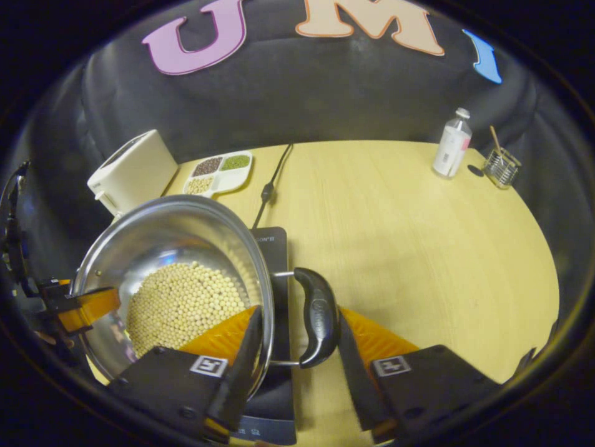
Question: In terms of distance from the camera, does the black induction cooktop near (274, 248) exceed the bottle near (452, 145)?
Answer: no

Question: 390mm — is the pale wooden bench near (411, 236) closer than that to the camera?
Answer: yes

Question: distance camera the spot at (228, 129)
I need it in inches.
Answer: about 17.0in

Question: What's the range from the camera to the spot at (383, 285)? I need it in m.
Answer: about 0.239m

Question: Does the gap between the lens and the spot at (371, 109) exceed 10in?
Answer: yes

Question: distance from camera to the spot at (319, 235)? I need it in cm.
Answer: about 30.4cm

